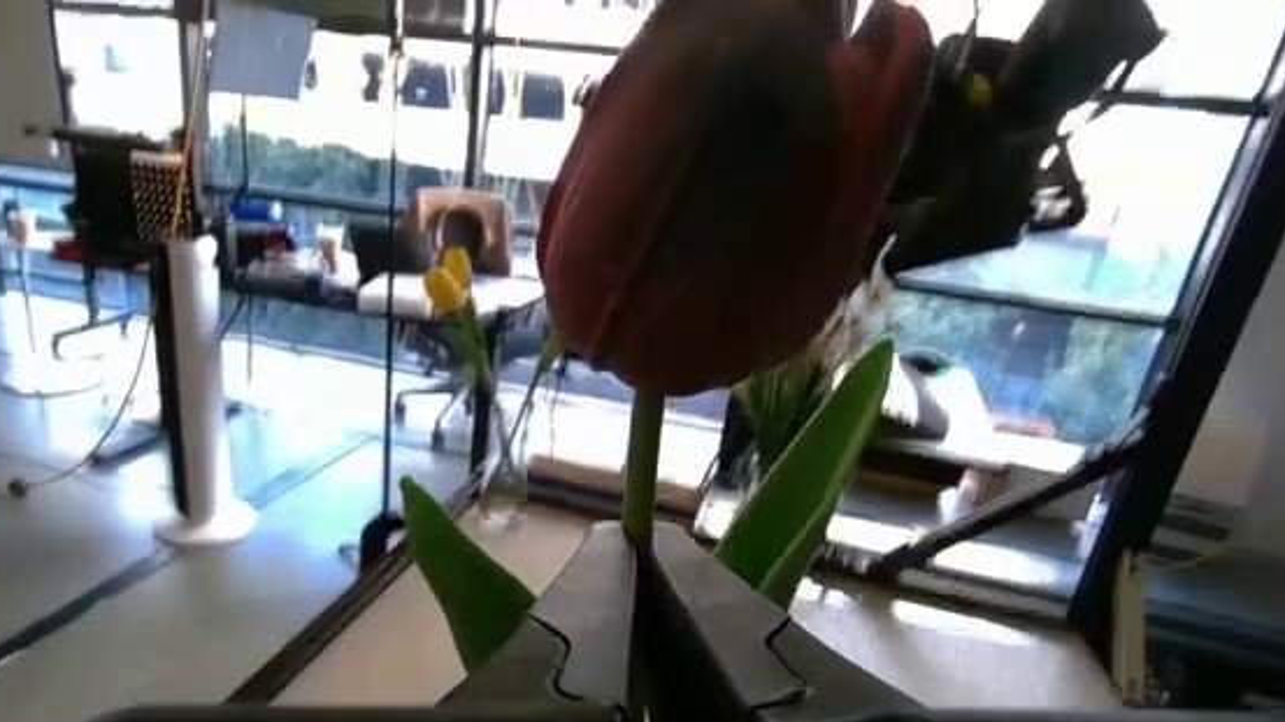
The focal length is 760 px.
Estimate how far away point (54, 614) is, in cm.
191.0
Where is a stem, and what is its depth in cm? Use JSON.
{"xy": [640, 497], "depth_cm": 10.5}
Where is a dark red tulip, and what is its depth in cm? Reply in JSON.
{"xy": [747, 124], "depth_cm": 7.5}
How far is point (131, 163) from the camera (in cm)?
221.1
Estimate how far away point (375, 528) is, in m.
0.826
